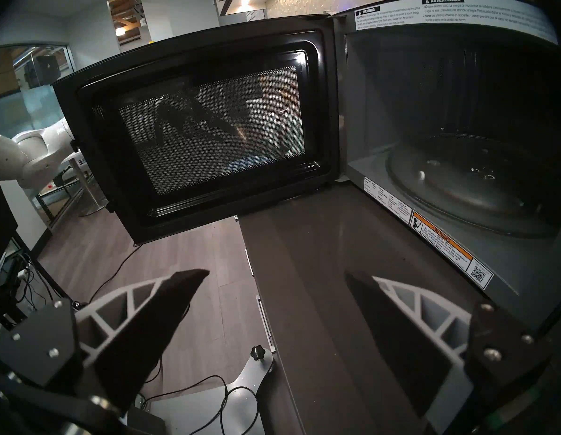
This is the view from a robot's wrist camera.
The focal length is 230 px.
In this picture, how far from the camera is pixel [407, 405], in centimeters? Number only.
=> 17.0
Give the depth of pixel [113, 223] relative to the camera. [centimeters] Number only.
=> 220.0
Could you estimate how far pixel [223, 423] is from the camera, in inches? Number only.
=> 29.2
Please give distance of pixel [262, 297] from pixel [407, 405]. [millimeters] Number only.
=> 191
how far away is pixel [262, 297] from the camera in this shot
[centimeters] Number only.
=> 28.9
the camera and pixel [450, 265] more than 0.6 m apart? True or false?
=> False.
